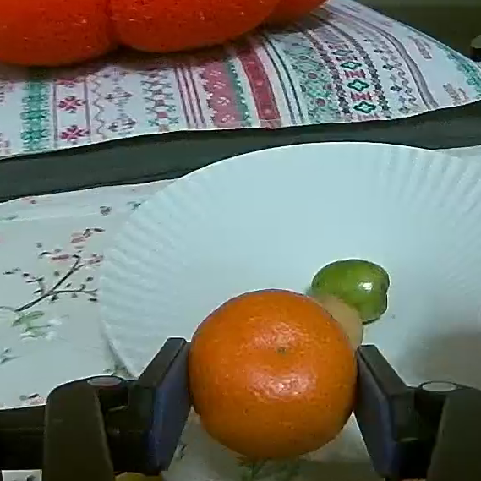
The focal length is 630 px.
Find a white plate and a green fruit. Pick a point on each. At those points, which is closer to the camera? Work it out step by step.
White plate: pixel (263, 217), depth ≈ 31.9 cm
Green fruit: pixel (357, 282), depth ≈ 26.5 cm
Comparison: 26.5 < 31.9
Closer to the camera: green fruit
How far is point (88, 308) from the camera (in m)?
0.29
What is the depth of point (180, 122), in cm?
38.6
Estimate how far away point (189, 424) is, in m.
0.23
